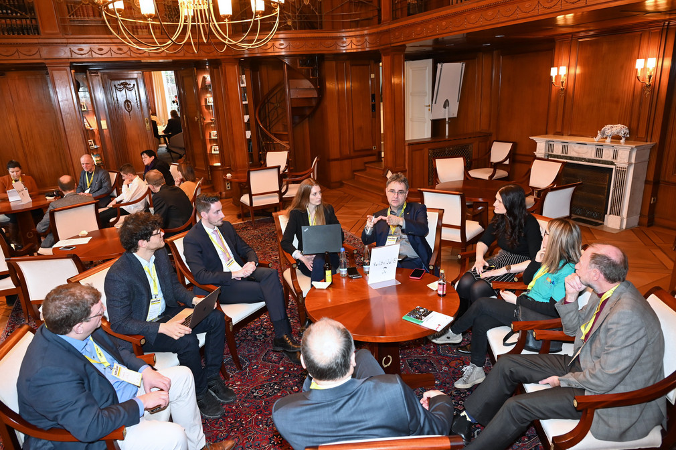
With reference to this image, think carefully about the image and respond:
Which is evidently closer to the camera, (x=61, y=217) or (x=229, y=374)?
(x=229, y=374)

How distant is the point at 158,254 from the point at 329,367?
203 centimetres

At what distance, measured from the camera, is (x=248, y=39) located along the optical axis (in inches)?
298

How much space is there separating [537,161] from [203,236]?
512 cm

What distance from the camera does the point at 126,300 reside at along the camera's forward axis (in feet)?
9.14

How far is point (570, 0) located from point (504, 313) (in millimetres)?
3430

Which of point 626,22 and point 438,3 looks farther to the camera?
point 438,3

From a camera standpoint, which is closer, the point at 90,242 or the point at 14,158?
the point at 90,242

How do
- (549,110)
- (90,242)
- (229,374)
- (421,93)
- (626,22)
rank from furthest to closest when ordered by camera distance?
1. (421,93)
2. (549,110)
3. (626,22)
4. (90,242)
5. (229,374)

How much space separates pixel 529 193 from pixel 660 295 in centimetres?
364

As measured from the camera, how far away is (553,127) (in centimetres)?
771

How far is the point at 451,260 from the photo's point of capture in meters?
5.50

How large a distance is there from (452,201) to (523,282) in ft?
5.56

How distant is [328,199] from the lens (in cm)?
873

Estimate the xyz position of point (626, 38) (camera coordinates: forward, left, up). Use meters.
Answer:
(6.38, -4.27, 2.76)

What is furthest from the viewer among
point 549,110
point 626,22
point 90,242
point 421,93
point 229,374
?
point 421,93

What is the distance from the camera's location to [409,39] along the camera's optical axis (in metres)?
6.68

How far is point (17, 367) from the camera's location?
210 cm

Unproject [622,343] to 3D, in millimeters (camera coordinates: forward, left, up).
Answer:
(1966, -1294, -538)

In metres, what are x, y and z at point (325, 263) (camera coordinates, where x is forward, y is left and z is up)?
(3.37, 0.10, -0.30)

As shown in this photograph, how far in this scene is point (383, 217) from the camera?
3787 millimetres

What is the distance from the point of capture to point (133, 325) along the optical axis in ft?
9.07

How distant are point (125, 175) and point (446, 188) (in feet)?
14.5
